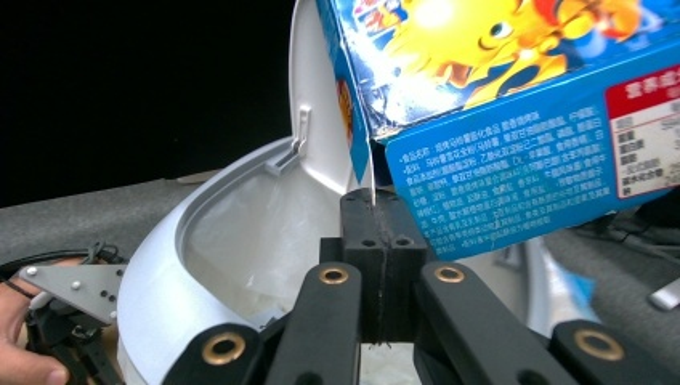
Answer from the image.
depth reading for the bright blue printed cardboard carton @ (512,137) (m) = 0.11
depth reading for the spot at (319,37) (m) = 0.21
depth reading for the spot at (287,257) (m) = 0.27
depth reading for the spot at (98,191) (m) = 1.55
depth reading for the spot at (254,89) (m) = 1.32
